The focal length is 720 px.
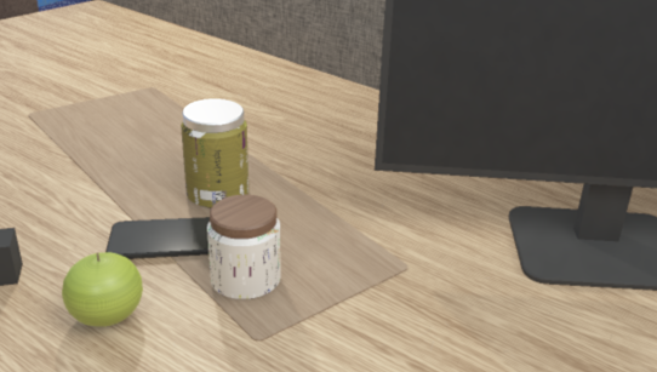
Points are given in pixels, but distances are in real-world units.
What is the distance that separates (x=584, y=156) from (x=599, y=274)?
0.14 meters

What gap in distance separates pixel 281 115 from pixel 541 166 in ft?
1.73

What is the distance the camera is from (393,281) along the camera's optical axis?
844 millimetres

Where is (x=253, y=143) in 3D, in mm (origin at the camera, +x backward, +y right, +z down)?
(-1149, -117, -67)

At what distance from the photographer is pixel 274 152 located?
112.6 centimetres

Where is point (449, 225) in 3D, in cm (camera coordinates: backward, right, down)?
(-95.2, 16.2, 5.4)

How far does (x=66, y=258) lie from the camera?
873mm

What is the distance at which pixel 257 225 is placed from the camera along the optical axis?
76.4 cm

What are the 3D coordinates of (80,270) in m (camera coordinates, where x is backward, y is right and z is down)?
(-0.741, -0.246, 0.084)

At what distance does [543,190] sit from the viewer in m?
1.04

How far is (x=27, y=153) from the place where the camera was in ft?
3.61

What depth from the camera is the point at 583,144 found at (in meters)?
0.83

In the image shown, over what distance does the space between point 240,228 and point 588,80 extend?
423 millimetres

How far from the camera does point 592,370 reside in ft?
2.36

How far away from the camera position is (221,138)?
3.009 feet
